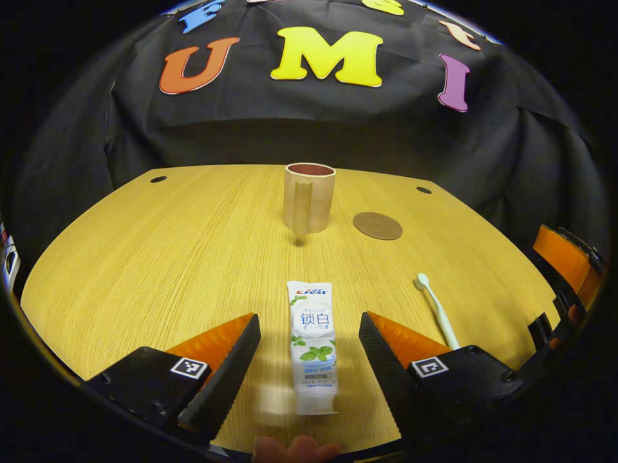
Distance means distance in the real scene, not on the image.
point (158,340) to point (352,310) straight line:
18.7 cm
closest between point (467,240) and point (262,331):
Point (262,331)
sensor-to-point (377,132) distance:
53.8 cm
